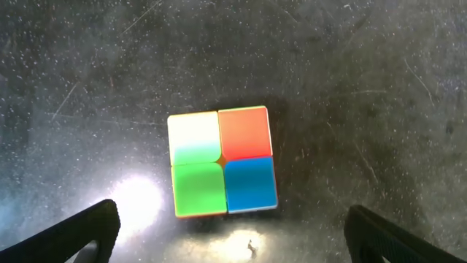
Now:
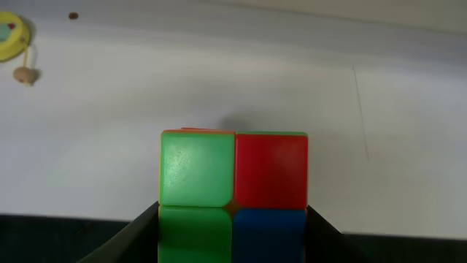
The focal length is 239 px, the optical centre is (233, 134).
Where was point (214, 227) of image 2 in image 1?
moved
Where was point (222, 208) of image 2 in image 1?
moved
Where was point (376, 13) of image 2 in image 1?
out of view
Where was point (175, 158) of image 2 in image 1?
moved
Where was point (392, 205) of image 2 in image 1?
out of view
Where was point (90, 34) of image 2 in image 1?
out of view
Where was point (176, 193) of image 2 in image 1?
moved
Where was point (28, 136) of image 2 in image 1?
out of view
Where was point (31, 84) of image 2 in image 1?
out of view
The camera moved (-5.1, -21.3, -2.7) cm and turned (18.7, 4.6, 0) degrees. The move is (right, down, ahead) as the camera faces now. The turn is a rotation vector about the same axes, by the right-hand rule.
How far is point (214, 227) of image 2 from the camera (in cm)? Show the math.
Same point in image 1: it moved, so can't triangulate
Depth by eye ≈ 8.4 cm
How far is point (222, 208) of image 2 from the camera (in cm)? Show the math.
Same point in image 1: it moved, so can't triangulate
Depth by eye ≈ 8.5 cm
